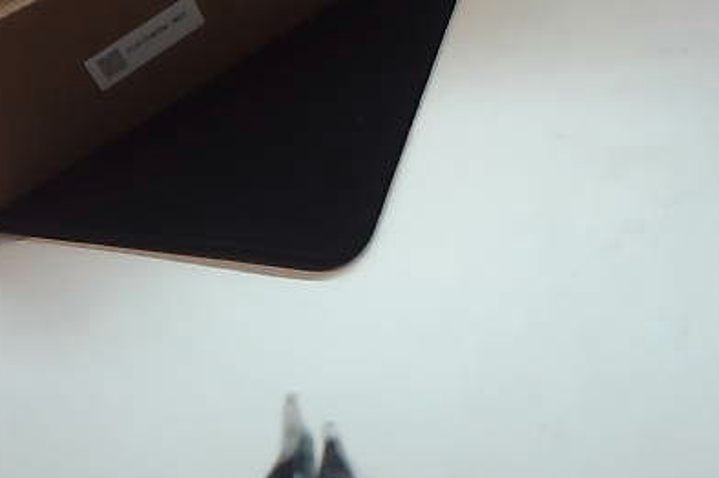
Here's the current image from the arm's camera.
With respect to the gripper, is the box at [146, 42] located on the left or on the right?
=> Left.
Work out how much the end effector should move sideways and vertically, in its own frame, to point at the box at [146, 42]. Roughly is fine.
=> Left: 8cm, down: 4cm.
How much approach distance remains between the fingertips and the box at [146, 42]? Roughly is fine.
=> ~19cm.
